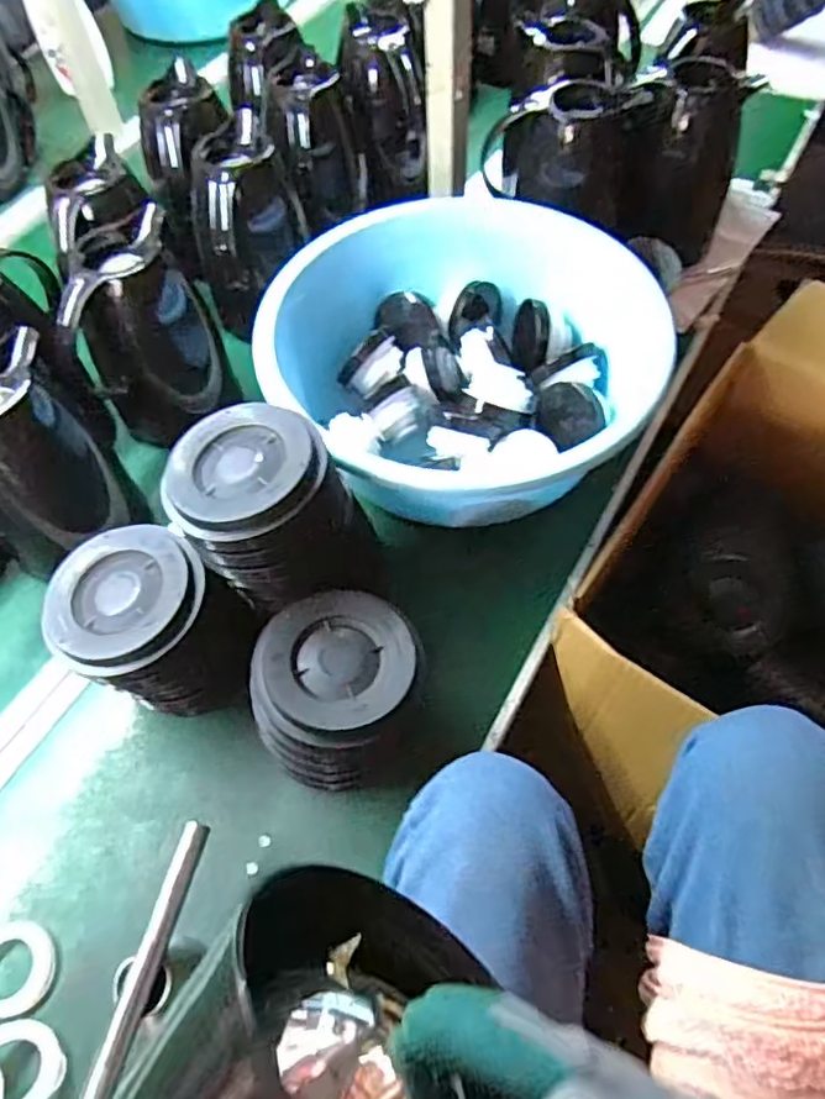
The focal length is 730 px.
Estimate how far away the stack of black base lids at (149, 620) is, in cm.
58.3
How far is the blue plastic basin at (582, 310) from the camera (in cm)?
71.5
